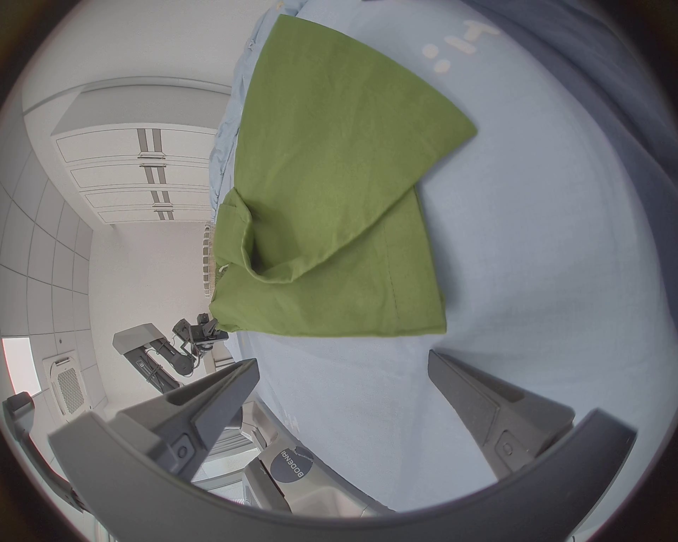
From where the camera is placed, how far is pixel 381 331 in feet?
0.326

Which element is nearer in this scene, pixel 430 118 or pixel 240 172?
pixel 430 118

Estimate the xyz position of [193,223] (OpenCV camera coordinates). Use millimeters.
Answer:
(-2086, -686, 2170)

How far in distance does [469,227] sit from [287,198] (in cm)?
14.6

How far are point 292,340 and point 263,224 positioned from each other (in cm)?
13.6

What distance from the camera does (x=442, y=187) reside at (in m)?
0.072

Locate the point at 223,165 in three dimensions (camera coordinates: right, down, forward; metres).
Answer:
(-0.561, -0.517, 0.724)

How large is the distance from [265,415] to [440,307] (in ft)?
1.676

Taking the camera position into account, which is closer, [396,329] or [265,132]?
[396,329]

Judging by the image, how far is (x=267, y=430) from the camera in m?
0.325

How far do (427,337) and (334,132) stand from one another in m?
0.137

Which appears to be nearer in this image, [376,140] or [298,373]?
[376,140]

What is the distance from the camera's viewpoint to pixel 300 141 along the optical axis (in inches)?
4.96

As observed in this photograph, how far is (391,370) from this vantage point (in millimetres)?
98

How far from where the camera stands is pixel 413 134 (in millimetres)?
73

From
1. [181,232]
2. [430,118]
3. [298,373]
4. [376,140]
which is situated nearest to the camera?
[430,118]

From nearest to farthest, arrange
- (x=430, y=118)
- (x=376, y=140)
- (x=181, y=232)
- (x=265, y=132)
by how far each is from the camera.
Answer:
(x=430, y=118) < (x=376, y=140) < (x=265, y=132) < (x=181, y=232)

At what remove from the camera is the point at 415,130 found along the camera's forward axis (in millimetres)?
72

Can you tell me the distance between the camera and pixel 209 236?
0.488 meters

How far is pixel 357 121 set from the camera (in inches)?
3.64

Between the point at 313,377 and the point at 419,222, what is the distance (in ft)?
0.558

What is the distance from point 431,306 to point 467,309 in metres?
0.016

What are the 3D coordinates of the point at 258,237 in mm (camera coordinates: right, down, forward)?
(-95, -41, 205)
